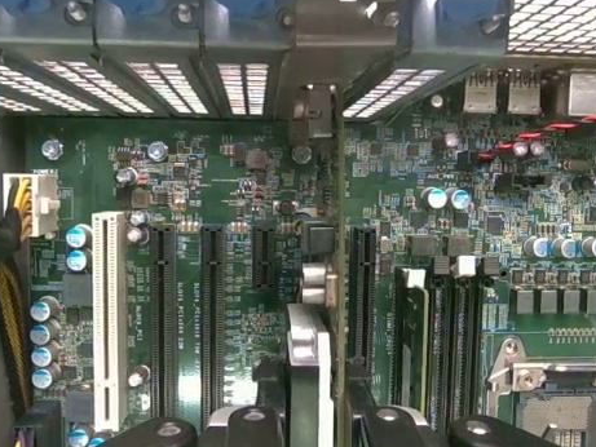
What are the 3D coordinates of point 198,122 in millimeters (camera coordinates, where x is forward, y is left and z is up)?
(206, 40, 41)

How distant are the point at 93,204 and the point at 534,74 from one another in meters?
0.181

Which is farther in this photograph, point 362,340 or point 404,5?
point 362,340

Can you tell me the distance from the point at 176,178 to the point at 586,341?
0.191 meters

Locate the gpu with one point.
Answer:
(308, 354)

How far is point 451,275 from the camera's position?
0.204 meters

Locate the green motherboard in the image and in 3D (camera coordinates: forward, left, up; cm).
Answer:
(202, 173), at (20.7, 3.9, 2.0)

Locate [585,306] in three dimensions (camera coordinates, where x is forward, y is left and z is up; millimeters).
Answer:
(220, -124, -36)

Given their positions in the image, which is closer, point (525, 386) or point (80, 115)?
point (80, 115)

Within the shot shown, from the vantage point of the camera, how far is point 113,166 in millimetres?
204

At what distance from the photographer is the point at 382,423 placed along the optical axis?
0.108 m

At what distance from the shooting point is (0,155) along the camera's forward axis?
193 millimetres

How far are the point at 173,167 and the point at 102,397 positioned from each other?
9.6cm

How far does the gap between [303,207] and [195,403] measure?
94 mm

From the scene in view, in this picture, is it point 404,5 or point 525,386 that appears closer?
point 404,5

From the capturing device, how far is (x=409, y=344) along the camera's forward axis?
0.210 metres

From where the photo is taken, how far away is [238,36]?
100mm

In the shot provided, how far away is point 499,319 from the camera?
0.221m

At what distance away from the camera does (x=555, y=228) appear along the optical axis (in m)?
0.221
